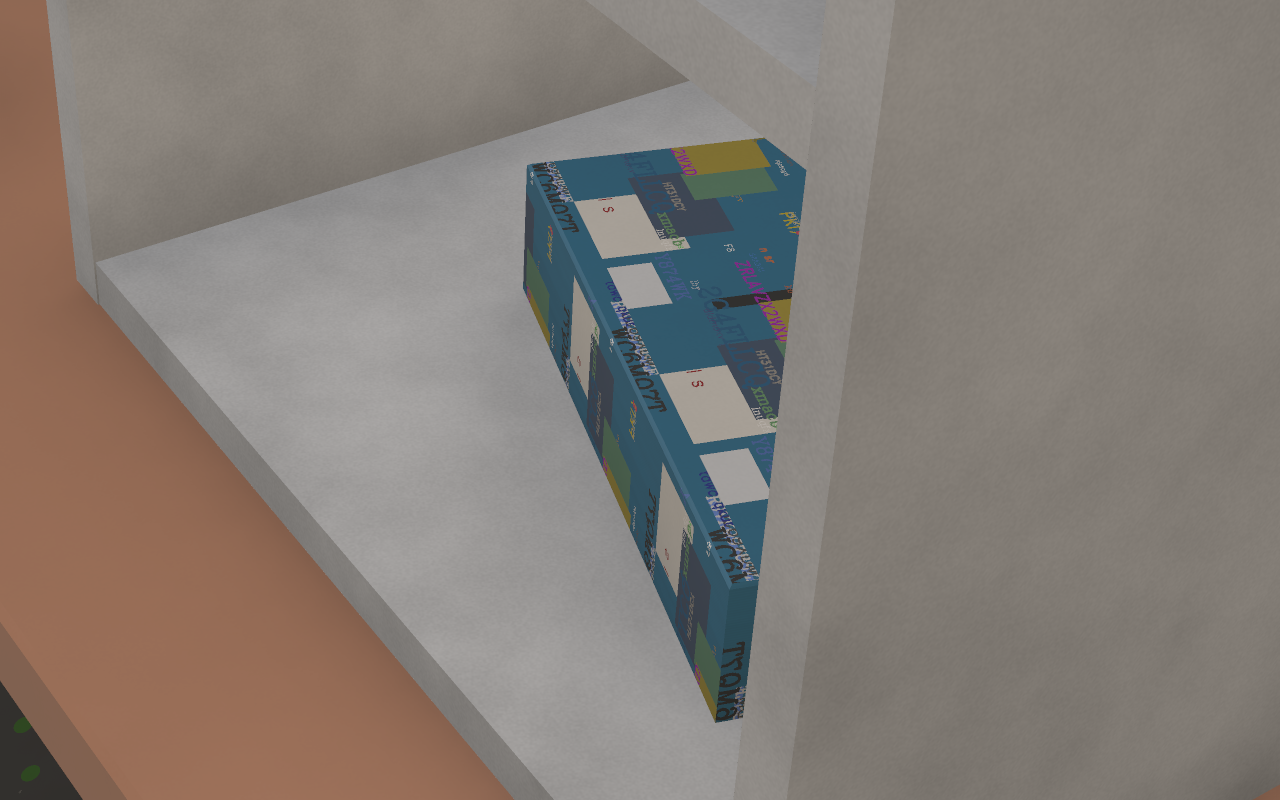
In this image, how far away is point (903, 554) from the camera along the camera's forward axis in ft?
1.210

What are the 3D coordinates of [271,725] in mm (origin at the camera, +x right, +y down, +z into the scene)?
(-78, 69, 502)

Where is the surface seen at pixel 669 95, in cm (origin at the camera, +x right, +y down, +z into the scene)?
(0.9, -8.8, 68.5)

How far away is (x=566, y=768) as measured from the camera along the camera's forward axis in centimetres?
47.6

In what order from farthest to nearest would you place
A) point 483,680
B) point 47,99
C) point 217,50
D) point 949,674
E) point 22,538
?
point 47,99 > point 217,50 > point 22,538 > point 483,680 > point 949,674

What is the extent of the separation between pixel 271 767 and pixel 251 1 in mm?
200

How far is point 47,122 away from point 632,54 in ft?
0.557

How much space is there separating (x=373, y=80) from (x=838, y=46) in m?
0.329

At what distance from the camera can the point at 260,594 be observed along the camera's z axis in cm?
53.4

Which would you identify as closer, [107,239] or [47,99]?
[107,239]

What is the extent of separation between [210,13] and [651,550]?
0.180 meters

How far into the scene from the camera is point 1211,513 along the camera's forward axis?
41.9cm

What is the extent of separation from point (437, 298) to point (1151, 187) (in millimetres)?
277

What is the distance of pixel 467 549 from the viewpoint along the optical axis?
1.725ft

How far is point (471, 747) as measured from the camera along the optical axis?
49.6cm

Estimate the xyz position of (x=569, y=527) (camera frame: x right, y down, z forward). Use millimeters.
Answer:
(-16, 29, 534)

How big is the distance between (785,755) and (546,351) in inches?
8.57

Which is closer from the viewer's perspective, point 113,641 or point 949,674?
point 949,674

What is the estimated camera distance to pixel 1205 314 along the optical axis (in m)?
0.382

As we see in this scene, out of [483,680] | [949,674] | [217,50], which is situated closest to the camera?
[949,674]

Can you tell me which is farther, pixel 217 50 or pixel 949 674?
pixel 217 50

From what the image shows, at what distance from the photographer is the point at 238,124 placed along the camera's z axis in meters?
0.607

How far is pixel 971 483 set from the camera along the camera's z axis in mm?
369
